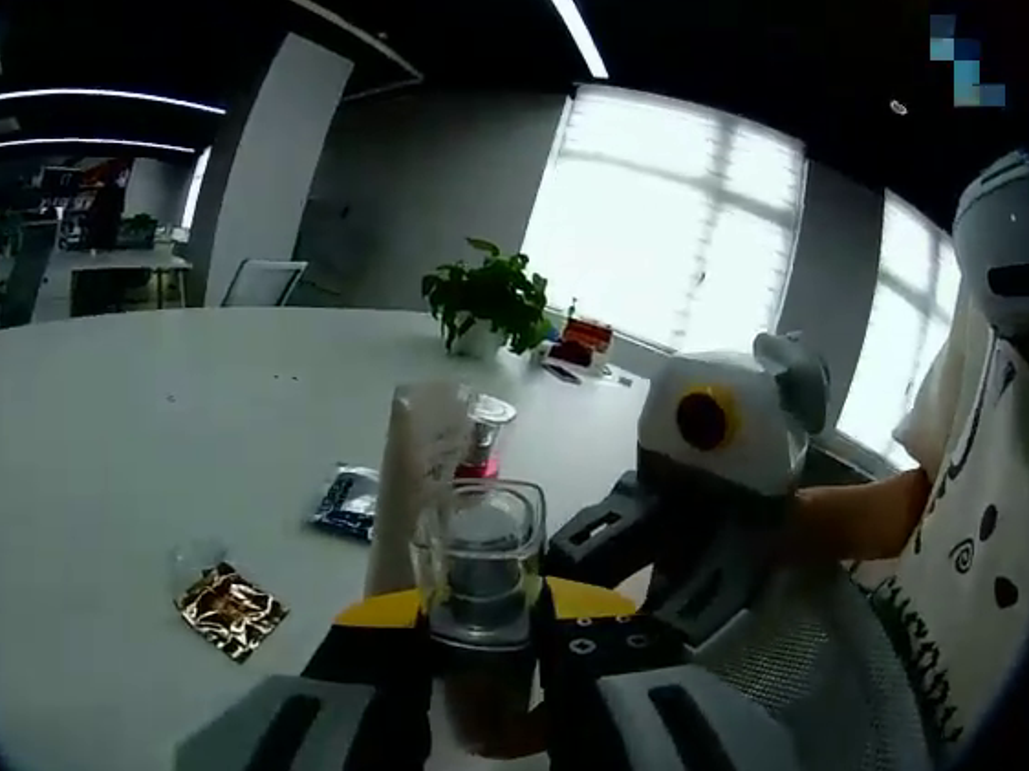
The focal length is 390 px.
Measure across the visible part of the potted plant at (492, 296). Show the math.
Physical span ≈ 33.6 cm
Edges: (427, 299), (544, 294)
Apparent span = √((544 − 427)² + (299 − 294)²) = 117 px
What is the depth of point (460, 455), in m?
0.202
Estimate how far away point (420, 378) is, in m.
0.781
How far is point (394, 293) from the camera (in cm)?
290.7
